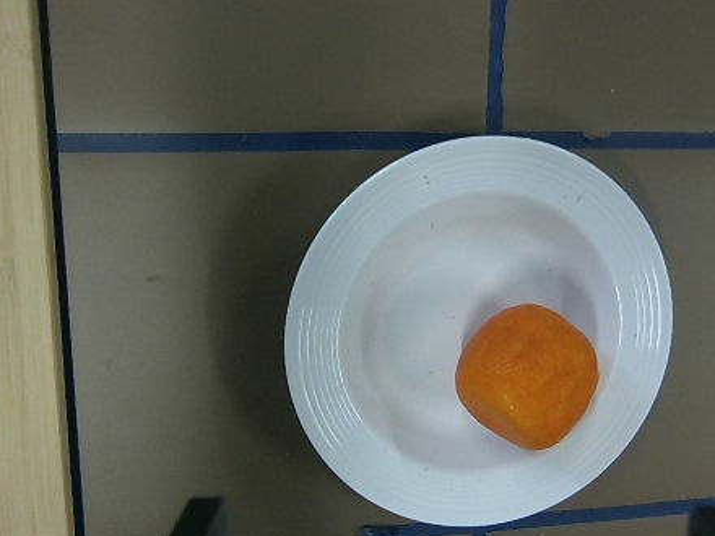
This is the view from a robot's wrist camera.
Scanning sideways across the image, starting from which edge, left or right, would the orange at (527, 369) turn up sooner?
right
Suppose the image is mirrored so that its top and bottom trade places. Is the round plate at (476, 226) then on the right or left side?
right
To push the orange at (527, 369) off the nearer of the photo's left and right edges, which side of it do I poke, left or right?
left
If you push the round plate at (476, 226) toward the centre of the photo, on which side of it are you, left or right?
right
